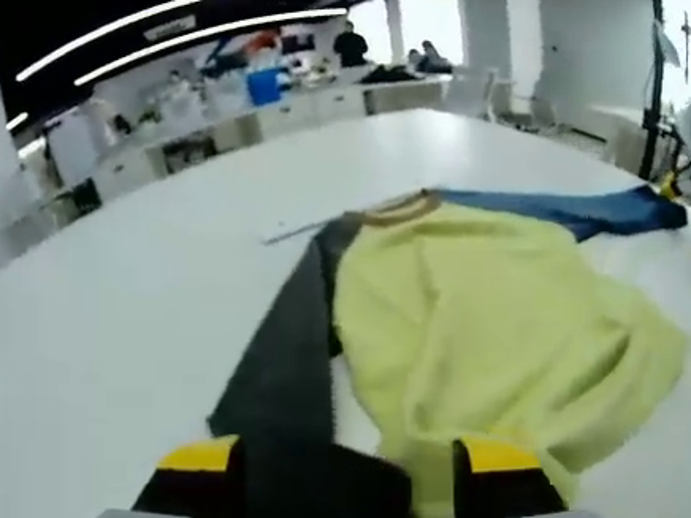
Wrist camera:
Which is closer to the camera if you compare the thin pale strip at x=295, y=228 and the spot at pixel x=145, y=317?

the spot at pixel x=145, y=317

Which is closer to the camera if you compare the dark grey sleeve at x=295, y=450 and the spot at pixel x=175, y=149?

the dark grey sleeve at x=295, y=450

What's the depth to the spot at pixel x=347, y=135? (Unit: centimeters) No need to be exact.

84 centimeters

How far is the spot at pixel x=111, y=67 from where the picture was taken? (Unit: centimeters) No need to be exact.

423 centimeters

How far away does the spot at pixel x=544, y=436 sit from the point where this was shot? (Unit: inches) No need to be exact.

6 inches

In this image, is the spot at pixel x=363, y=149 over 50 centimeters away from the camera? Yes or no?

yes

